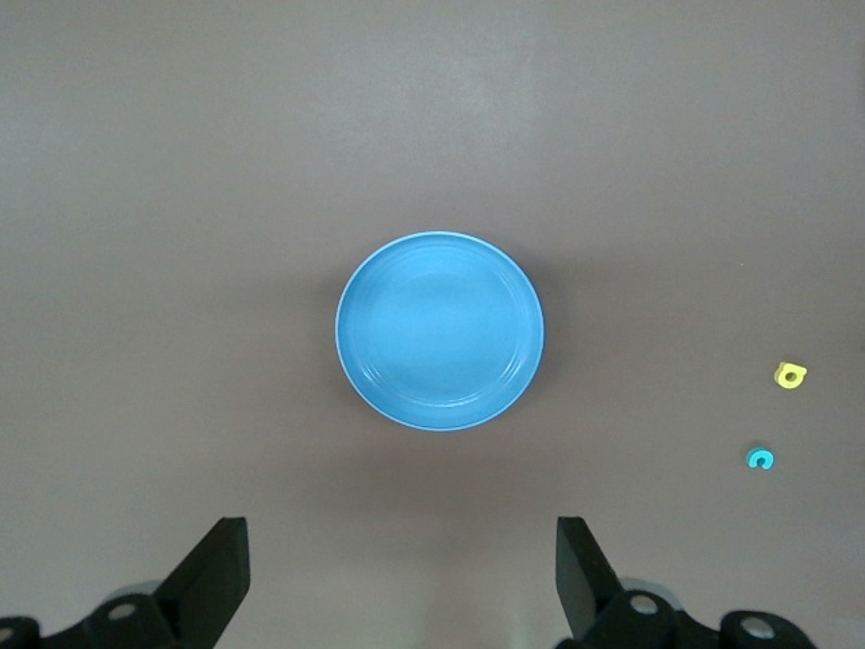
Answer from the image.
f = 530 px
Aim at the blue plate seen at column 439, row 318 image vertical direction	up
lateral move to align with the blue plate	right by 0.5 inches
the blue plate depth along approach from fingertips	14.0 inches
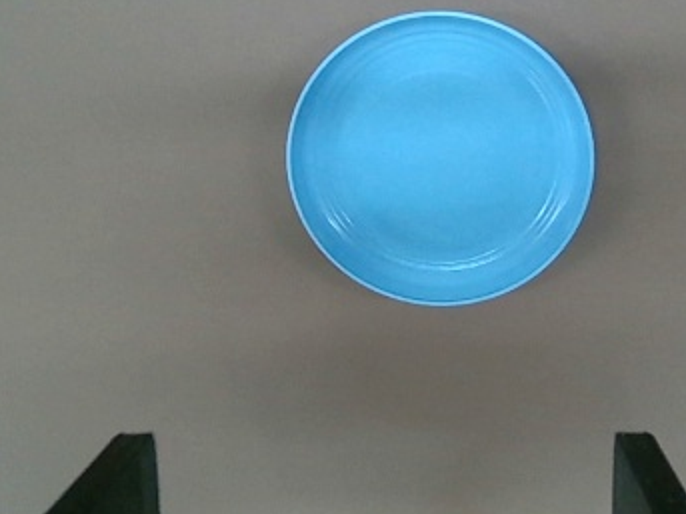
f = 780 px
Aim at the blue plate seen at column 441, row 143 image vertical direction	up
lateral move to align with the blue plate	right by 0.5 inches
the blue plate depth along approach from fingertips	14.0 inches
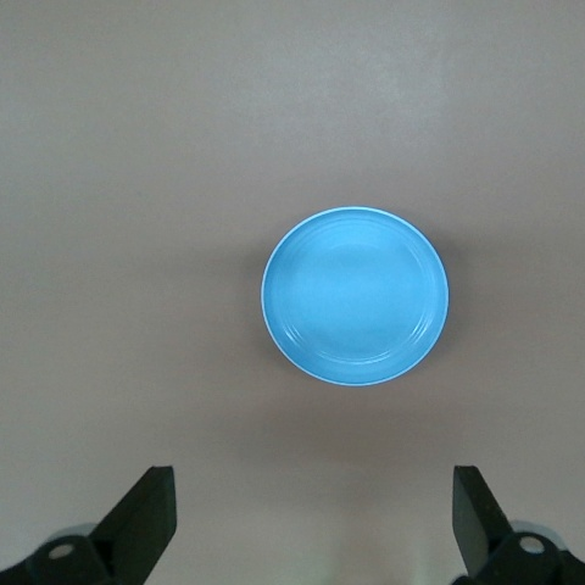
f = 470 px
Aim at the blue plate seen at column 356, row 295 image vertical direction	up
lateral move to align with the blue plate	right by 0.9 inches
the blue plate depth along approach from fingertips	14.2 inches
